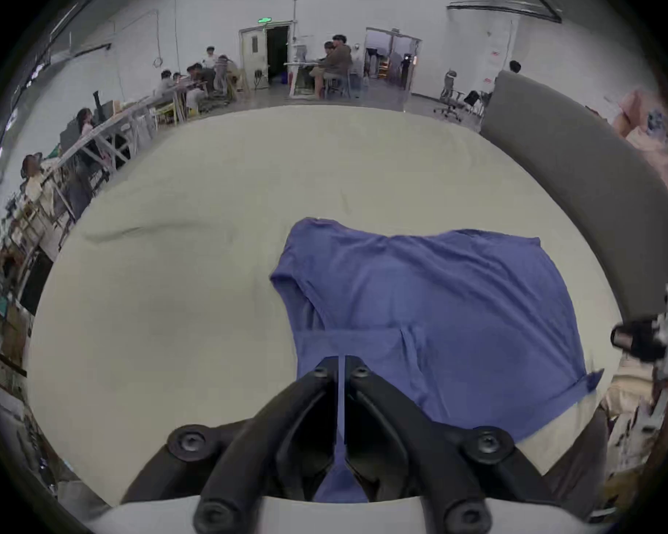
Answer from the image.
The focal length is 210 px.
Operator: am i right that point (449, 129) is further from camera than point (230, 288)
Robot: Yes
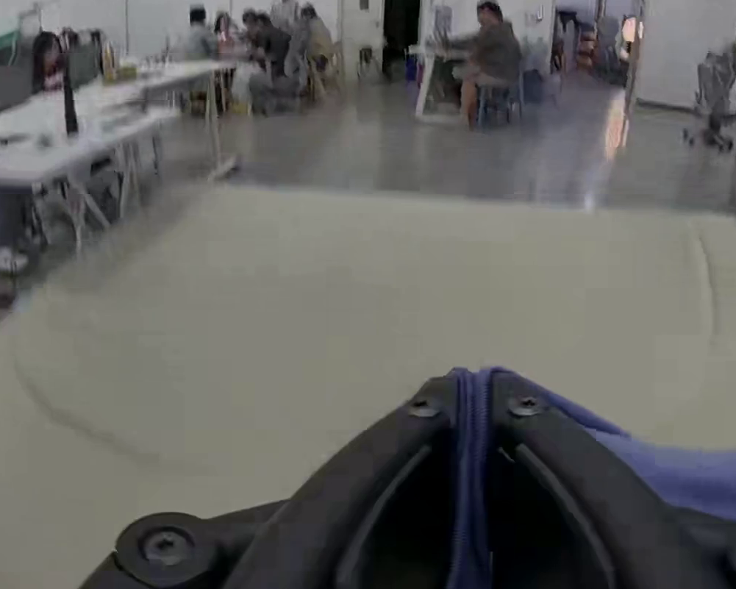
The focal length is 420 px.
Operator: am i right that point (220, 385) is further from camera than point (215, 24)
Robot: No
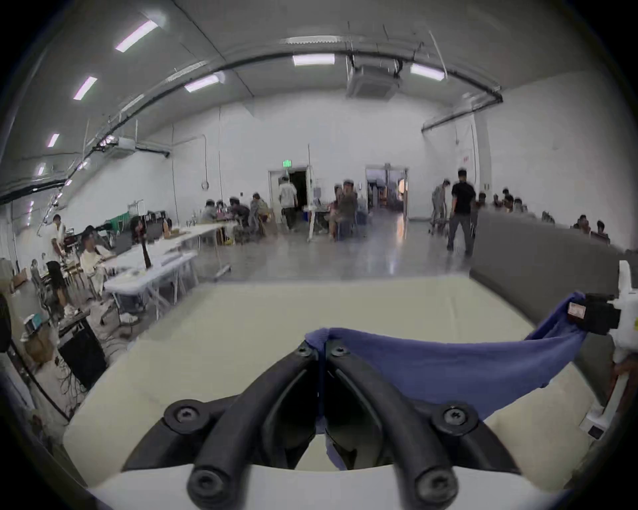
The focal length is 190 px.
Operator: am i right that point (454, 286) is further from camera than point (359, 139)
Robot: No
